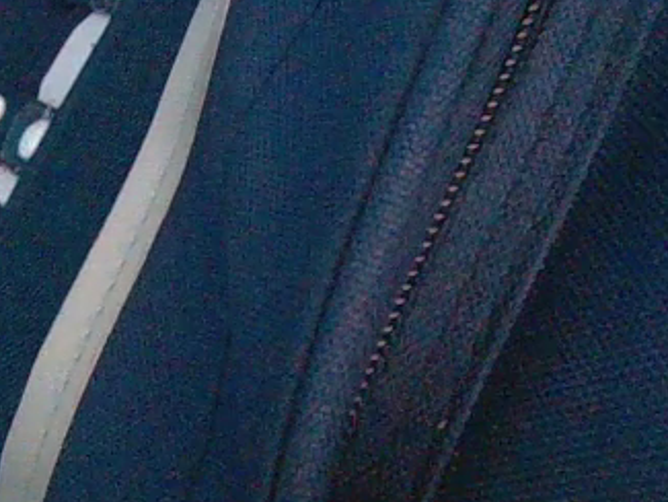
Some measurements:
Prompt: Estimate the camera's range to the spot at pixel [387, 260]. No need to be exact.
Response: Somewhere near 0.08 metres.

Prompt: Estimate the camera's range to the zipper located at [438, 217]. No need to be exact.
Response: Somewhere near 0.08 metres.

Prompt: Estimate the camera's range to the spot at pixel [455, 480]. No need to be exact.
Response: Somewhere near 0.09 metres.

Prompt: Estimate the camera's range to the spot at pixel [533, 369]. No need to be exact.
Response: Somewhere near 0.09 metres.

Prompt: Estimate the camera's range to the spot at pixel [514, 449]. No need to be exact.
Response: Somewhere near 0.09 metres.

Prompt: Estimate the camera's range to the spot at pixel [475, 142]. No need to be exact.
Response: Somewhere near 0.09 metres.

